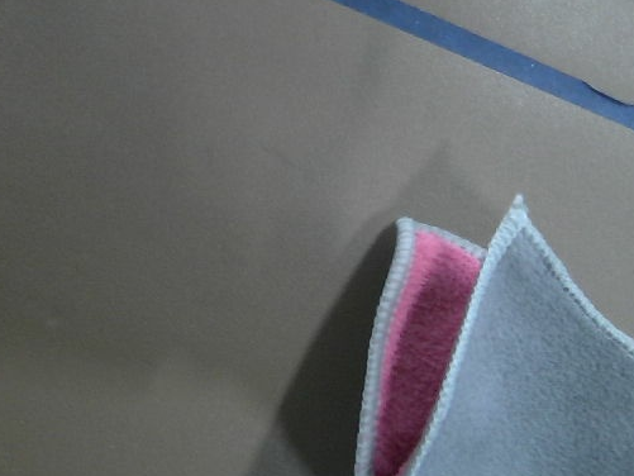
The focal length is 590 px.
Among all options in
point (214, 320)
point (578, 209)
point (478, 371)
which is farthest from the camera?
point (578, 209)

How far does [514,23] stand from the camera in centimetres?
21.8

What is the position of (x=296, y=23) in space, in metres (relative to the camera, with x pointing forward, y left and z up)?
(0.205, 0.007, 0.075)

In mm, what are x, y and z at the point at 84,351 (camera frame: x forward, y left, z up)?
(192, 74, -36)

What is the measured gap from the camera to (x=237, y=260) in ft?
0.66

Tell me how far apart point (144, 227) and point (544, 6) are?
0.554 ft

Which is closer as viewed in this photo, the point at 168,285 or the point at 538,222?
the point at 168,285

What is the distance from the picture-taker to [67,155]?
0.19 metres

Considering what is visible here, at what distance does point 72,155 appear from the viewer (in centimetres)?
19.3

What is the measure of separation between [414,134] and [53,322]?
0.14 meters

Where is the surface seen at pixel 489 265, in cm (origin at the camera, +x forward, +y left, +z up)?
(17.7, -5.2, -0.8)

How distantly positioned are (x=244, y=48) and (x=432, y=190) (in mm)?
82

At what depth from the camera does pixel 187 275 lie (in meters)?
0.20

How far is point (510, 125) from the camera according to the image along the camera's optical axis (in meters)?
0.22

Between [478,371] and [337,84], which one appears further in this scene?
[337,84]

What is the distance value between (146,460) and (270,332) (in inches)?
2.20

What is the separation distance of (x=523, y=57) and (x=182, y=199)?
13.6 centimetres

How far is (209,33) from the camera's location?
200 millimetres

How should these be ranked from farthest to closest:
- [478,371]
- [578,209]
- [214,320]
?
1. [578,209]
2. [214,320]
3. [478,371]

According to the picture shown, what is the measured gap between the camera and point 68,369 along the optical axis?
7.53 inches

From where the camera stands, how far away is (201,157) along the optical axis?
7.84 inches

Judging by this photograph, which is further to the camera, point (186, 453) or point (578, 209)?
point (578, 209)
